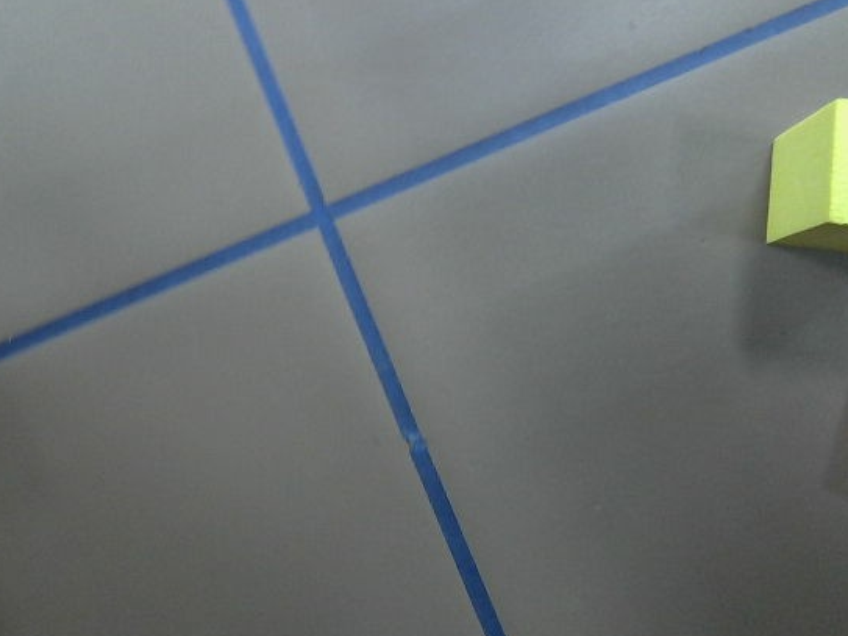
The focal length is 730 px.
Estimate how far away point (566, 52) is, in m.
0.416
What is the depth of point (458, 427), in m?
0.394
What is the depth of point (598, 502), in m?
0.386
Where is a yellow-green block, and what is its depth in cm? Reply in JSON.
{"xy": [828, 175], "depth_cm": 34.6}
